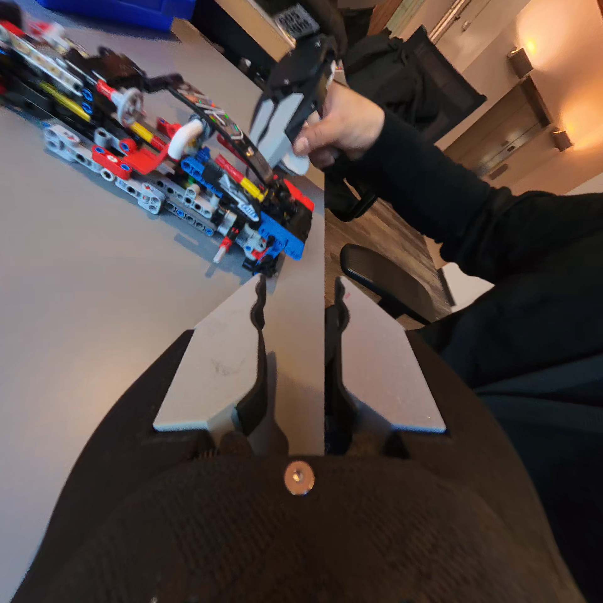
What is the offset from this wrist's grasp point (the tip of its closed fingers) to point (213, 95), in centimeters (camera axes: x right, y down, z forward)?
(-12.0, -26.7, 19.3)

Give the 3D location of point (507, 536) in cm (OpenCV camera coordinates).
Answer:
(3.6, 4.1, 4.5)

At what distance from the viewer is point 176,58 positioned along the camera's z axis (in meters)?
0.332

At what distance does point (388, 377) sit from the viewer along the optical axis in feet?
0.247

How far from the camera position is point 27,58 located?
0.140m

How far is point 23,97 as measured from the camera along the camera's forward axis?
0.156m

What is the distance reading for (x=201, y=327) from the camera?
0.307 feet

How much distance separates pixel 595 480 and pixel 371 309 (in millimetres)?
194

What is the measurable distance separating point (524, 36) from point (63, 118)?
656.5cm

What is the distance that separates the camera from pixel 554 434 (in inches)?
7.04

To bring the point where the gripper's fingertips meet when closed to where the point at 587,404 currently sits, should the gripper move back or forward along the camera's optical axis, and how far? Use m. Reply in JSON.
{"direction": "forward", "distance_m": 0.022}

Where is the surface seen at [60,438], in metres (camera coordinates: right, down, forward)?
(-0.102, 0.058, 0.107)

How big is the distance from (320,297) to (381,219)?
109.19 inches

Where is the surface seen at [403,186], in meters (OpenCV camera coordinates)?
(0.141, -0.160, 0.351)

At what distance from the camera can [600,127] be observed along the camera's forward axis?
4511 mm

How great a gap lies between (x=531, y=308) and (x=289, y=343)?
0.748ft

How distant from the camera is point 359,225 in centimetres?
231.3

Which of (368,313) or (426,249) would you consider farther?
(426,249)

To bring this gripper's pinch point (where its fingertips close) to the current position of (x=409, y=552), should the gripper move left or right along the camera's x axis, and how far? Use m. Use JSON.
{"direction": "right", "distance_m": 0.018}

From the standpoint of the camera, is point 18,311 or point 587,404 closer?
point 18,311

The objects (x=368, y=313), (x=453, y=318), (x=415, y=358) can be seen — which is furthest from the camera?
(x=453, y=318)

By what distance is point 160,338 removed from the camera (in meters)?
0.151

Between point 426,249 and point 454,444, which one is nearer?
point 454,444

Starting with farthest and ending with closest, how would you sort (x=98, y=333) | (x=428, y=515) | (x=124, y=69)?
(x=124, y=69) > (x=98, y=333) > (x=428, y=515)

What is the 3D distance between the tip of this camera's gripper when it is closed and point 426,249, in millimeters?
3532

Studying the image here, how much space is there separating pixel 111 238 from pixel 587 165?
6.846m

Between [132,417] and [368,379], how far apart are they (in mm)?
64
